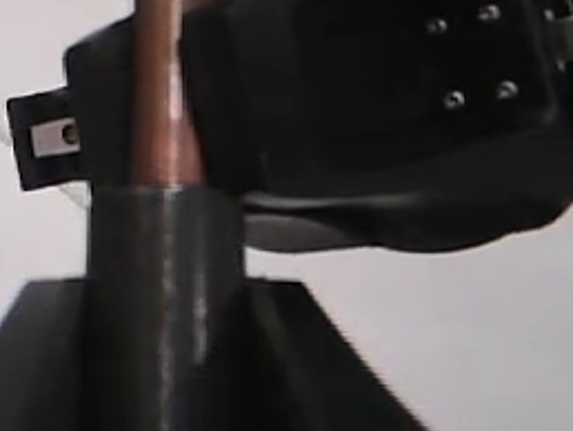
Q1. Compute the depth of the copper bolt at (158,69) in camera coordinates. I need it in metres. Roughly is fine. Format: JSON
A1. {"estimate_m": 0.13}

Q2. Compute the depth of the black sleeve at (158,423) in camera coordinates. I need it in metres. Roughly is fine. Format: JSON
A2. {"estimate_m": 0.10}

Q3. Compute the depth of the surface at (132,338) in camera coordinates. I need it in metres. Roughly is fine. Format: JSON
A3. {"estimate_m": 0.11}

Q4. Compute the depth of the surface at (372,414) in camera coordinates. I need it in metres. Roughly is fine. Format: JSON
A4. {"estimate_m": 0.09}

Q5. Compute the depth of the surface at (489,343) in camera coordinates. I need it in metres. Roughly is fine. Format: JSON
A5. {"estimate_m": 0.73}

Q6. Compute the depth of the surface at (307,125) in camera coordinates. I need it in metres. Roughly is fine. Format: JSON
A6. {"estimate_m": 0.14}

